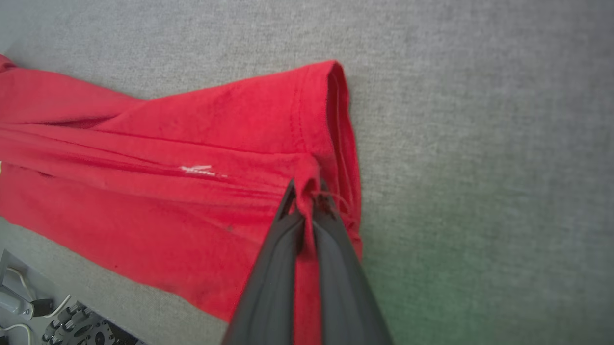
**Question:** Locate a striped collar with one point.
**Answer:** Not in the image.

**Question:** I need to know: is the cloth seen at 187,157 over 6 cm from the camera?
**Answer:** Yep.

